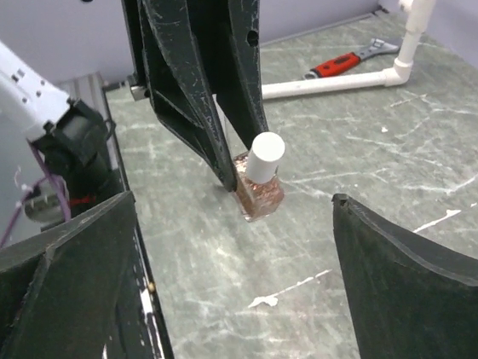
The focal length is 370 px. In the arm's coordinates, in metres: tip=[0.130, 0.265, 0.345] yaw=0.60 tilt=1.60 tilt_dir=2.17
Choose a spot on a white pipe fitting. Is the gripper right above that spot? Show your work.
White pipe fitting: pixel (267, 146)
Spot straight below the gripper: below the picture
Gap right in the picture ≈ 0.015 m
Gap up in the picture ≈ 0.036 m
Picture right, in the arm's axes = (cos(yaw), sin(yaw)) = (cos(0.60), sin(0.60)) = (0.825, 0.565)
Picture up, in the arm's axes = (-sin(yaw), cos(yaw)) = (-0.565, 0.825)
Move = gap right · picture right + gap up · picture up = 0.015 · (0.825, 0.565) + 0.036 · (-0.565, 0.825) = (-0.008, 0.038) m
Goal = tip + move = (0.130, 0.265) + (-0.008, 0.038) = (0.122, 0.303) m
Distance to move = √((-0.008)² + 0.038²) = 0.039 m
Lined up (within 0.02 m)? 0.039 ≥ 0.02, so no
